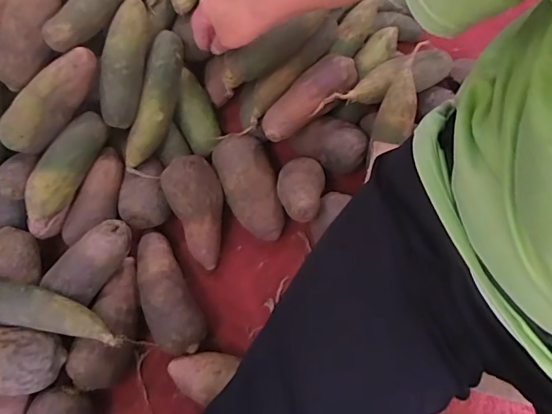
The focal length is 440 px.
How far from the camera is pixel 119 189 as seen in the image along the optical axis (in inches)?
25.78

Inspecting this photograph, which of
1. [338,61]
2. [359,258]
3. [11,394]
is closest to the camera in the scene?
[359,258]

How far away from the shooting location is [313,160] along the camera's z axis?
2.158 ft

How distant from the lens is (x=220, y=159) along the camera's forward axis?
65.8cm

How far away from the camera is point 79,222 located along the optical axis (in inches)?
24.70

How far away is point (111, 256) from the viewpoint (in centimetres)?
57.9

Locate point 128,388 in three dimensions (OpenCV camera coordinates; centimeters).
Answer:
(-20.5, 25.1, 60.2)

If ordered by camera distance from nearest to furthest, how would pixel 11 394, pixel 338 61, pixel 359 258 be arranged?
pixel 359 258, pixel 11 394, pixel 338 61

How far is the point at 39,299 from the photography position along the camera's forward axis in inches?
21.95

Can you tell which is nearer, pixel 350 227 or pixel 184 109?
pixel 350 227

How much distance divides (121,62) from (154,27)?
3.97 inches

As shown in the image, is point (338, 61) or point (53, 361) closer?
point (53, 361)

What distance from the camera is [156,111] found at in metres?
0.645

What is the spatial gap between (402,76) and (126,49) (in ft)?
1.293

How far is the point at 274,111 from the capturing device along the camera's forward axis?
0.620 m

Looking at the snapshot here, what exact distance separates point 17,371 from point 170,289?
0.202 m

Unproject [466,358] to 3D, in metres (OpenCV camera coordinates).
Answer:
(0.155, 0.123, 0.354)

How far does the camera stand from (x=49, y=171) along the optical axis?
600 millimetres

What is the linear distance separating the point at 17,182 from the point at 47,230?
8.0 cm

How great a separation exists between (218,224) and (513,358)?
0.426 meters

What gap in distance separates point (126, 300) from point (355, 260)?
0.378 m

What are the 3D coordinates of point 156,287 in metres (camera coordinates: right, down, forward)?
(-0.164, 0.111, 0.600)

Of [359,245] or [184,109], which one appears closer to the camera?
[359,245]
